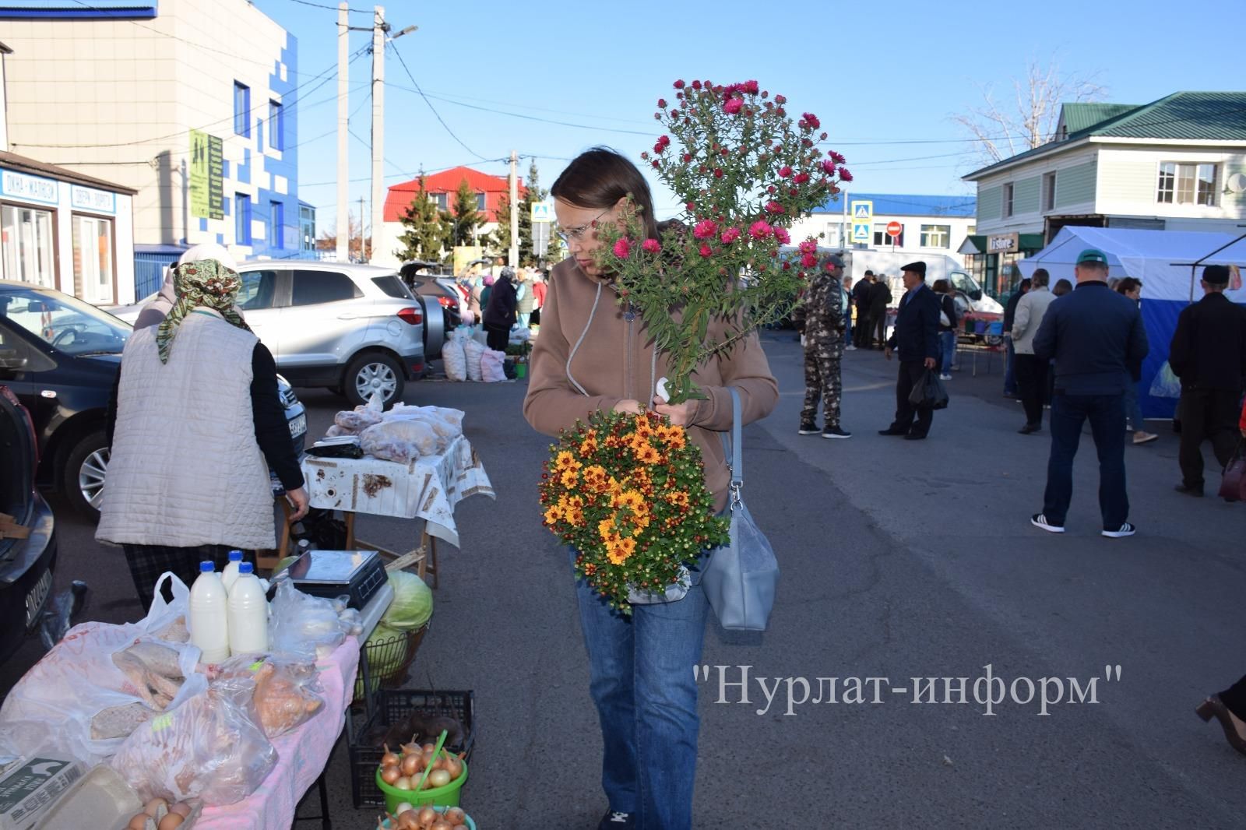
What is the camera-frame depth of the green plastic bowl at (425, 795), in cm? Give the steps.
Edge pixels: (375, 782), (468, 777)
Physical size across the view ≈ 30.5 cm
Size in pixels = sqrt((468 - 375)^2 + (782 - 777)^2) = 93 px
Focal length ≈ 1020 px
Distance from the camera = focal length * physical size / size in pixels = 1020 * 30.5 / 93 = 334.5 cm
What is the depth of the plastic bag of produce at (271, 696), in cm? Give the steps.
Edge pixels: (211, 685), (319, 685)
Physical size across the view ≈ 30.4 cm
Size in pixels = 319 - 211 = 108 px
Distance from the camera = focal length * physical size / size in pixels = 1020 * 30.4 / 108 = 287.1 cm
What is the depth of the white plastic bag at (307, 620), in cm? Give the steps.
Edge pixels: (289, 580), (289, 656)
Physical size across the view ≈ 24.5 cm
Size in pixels = 656 - 580 = 76 px
Distance from the camera = focal length * physical size / size in pixels = 1020 * 24.5 / 76 = 328.8 cm
